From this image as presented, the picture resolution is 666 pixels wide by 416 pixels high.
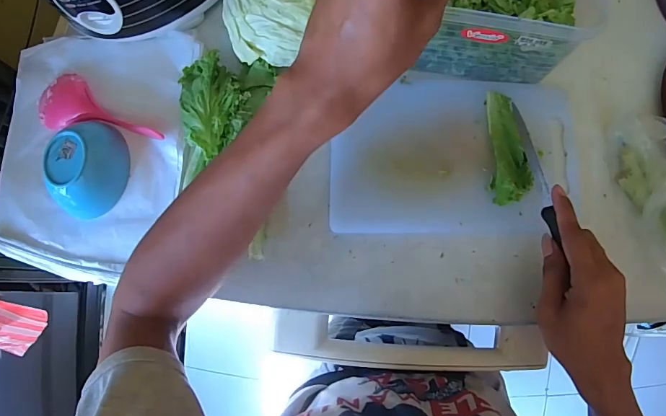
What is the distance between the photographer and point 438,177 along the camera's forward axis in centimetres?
39.3

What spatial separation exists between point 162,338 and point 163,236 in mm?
77

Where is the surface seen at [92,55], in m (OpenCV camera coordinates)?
(-0.285, -0.173, 0.442)

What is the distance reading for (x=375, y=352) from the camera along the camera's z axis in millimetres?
417

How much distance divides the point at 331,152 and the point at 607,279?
0.26 metres

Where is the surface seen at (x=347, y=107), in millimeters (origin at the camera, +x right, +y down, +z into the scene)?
(8, -57, 246)

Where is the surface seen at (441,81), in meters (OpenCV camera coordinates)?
(0.103, -0.120, 0.404)

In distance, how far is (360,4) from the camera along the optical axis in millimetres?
212

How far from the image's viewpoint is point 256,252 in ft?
1.29

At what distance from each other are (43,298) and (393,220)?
164.7 cm

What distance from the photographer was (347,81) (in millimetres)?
235

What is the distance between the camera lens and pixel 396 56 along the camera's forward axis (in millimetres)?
230

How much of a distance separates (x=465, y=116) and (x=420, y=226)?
0.11 metres

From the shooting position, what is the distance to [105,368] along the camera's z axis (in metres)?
0.26

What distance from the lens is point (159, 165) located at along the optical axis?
0.42m

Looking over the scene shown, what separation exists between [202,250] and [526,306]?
294 mm

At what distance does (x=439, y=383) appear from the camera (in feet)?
1.25

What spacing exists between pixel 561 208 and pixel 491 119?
0.381ft
